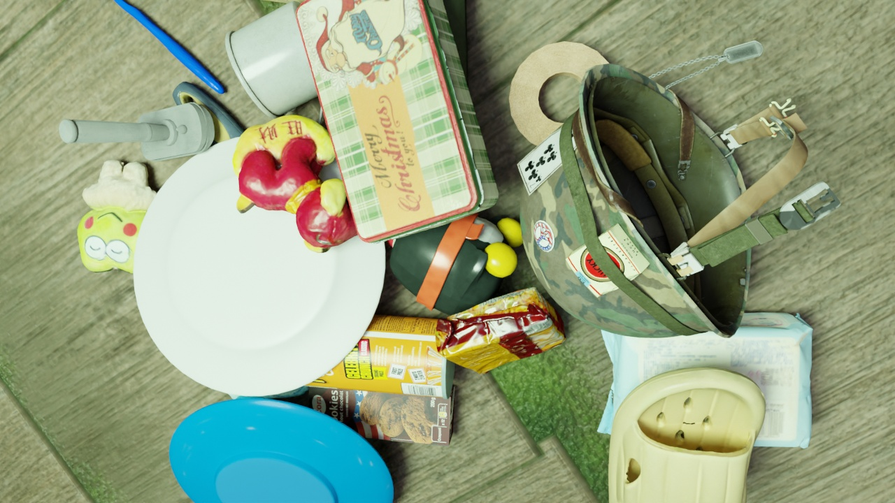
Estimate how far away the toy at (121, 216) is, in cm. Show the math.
Opposite edges: (128, 162), (95, 272)
Physical size ~ 11.4 cm
Size in pixels = sqrt((128 - 95)**2 + (272 - 162)**2) = 115 px
Focal length ~ 640 px
Distance = focal length * physical size / size in pixels = 640 * 11.4 / 115 = 63.4 cm
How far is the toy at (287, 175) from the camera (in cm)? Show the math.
Opposite edges: (307, 117), (308, 249)
Physical size ~ 11.2 cm
Size in pixels = sqrt((308 - 307)**2 + (249 - 117)**2) = 132 px
Distance = focal length * physical size / size in pixels = 640 * 11.2 / 132 = 54.3 cm
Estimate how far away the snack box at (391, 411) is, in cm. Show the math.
Opposite edges: (310, 406), (454, 404)
Physical size ~ 14.3 cm
Size in pixels = sqrt((454 - 310)**2 + (406 - 404)**2) = 144 px
Distance = focal length * physical size / size in pixels = 640 * 14.3 / 144 = 63.6 cm
